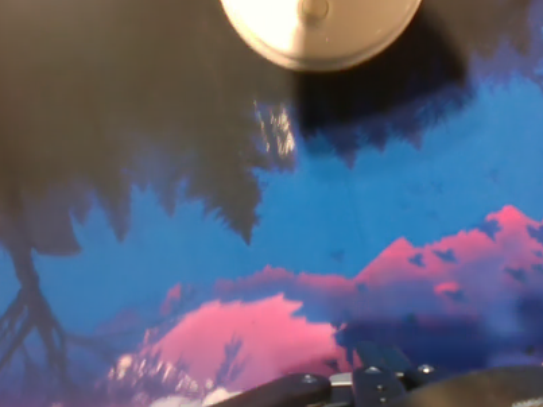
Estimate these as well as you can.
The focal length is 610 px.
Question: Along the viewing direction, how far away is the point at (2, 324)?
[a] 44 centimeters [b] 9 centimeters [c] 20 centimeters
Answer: a

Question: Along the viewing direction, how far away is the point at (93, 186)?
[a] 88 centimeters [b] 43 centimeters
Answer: b

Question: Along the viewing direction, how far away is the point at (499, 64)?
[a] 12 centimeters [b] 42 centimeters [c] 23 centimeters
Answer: b

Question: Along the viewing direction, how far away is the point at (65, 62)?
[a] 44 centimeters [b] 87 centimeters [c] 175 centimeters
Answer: a

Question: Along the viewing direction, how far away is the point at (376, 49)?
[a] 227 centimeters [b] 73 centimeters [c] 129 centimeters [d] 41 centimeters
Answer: d

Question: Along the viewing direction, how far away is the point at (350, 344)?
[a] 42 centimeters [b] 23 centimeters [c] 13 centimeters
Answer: a

